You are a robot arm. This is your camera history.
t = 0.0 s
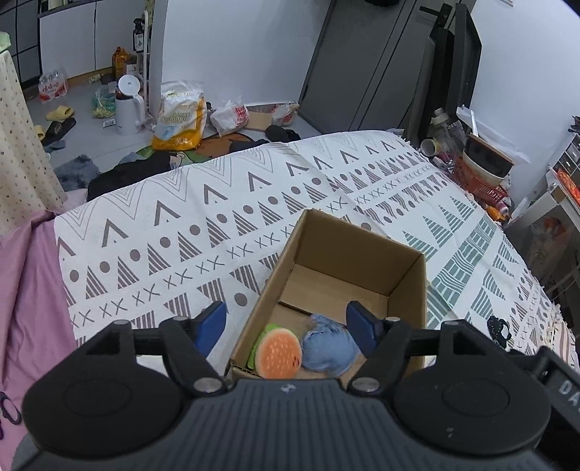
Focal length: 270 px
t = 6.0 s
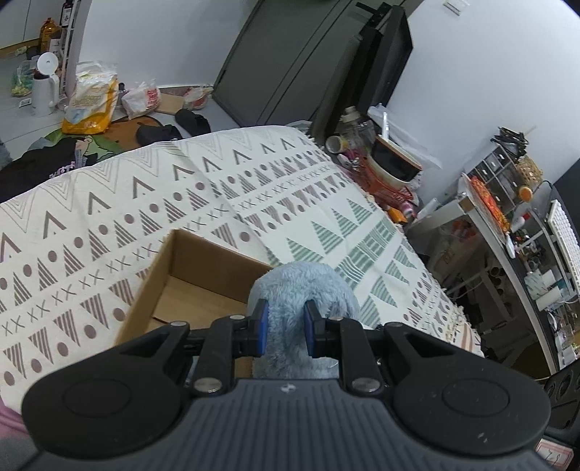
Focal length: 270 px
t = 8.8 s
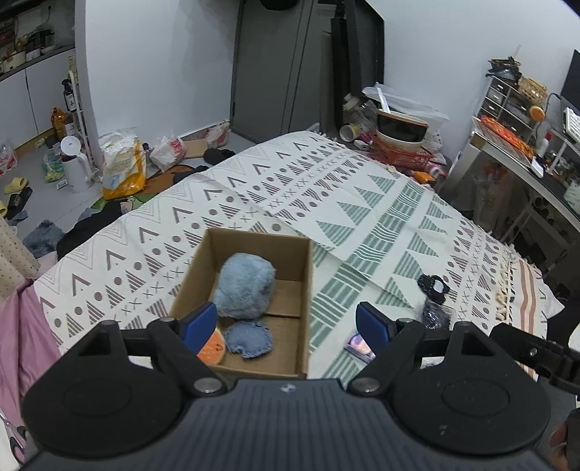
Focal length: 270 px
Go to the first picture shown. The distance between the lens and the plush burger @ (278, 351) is 24.1 centimeters.
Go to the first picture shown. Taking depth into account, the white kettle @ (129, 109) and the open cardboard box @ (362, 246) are 126.7 centimeters apart.
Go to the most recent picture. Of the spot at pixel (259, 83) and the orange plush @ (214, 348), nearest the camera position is the orange plush @ (214, 348).
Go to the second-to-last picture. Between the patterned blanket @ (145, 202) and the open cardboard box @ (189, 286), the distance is 15.4 centimeters.
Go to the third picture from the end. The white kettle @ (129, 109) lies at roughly 101.1 centimeters from the camera.
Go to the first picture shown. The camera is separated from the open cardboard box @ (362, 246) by 30.9 centimeters.
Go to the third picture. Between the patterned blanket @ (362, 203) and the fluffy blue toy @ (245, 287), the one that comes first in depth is the fluffy blue toy.
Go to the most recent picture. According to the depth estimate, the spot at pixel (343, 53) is 70.0 centimeters from the camera.
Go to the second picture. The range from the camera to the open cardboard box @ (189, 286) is 34.6 centimeters.
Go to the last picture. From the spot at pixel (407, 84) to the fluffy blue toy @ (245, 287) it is 106.6 centimeters.
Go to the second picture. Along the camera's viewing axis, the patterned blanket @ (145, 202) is 37.8 centimeters out.
